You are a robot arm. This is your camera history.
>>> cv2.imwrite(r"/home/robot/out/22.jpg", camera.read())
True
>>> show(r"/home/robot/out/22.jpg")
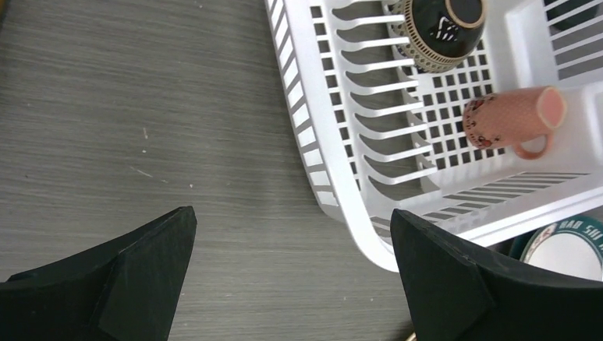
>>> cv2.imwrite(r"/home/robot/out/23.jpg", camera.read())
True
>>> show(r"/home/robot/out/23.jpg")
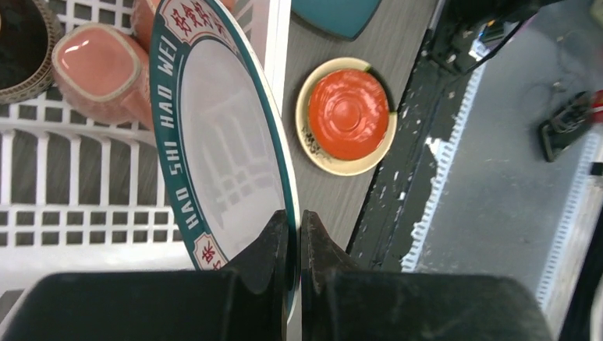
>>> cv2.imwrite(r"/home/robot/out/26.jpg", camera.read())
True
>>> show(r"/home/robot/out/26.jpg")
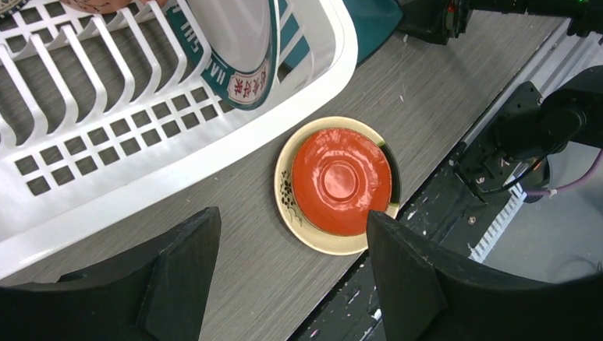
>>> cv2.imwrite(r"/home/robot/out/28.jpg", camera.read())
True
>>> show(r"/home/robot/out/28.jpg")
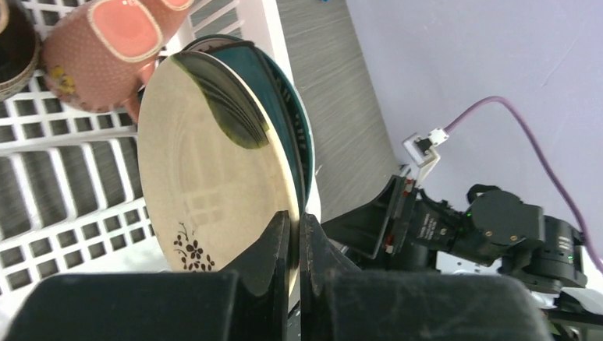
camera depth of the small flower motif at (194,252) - 0.207 m
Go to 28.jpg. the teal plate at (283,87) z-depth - 0.253 m
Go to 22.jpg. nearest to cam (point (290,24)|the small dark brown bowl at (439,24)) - point (290,24)
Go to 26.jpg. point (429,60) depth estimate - 0.452 m
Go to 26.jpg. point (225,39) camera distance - 0.289 m
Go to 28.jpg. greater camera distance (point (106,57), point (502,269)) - point (502,269)
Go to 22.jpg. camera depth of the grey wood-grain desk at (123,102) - 0.323 m
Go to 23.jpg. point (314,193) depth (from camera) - 0.448 m
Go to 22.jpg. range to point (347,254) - 0.384 m
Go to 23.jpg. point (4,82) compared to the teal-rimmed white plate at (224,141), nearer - the teal-rimmed white plate at (224,141)
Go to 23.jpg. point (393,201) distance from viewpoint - 0.504 m
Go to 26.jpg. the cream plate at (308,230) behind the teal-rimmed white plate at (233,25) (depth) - 0.082 m
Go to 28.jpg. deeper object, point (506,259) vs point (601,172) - point (601,172)
